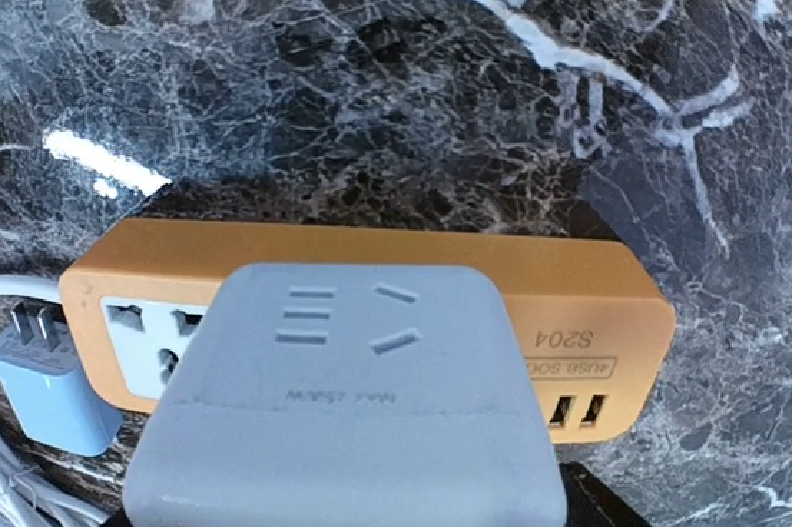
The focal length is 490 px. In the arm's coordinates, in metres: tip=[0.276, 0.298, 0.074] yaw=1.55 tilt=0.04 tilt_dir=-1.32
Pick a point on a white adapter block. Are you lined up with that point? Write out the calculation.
White adapter block: pixel (344, 431)
Where the gripper would land: (386, 330)
Offset right in the picture: about -0.004 m
Offset up in the picture: about 0.042 m (measured in the arm's xy plane; from this camera angle, the point appears below the landing spot)
Picture right, in the arm's axes = (cos(yaw), sin(yaw)) = (cos(1.55), sin(1.55)) = (0.021, 1.000)
Picture up, in the arm's axes = (-sin(yaw), cos(yaw)) = (-1.000, 0.021)
Move = offset right * picture right + offset up * picture up = -0.004 * (0.021, 1.000) + 0.042 * (-1.000, 0.021) = (-0.042, -0.003) m
New position = tip + move = (0.276, 0.298) + (-0.042, -0.003) = (0.234, 0.295) m
Length of the move = sqrt((-0.042)^2 + (-0.003)^2) = 0.042 m
Lined up (within 0.02 m)? 0.042 >= 0.02, so no
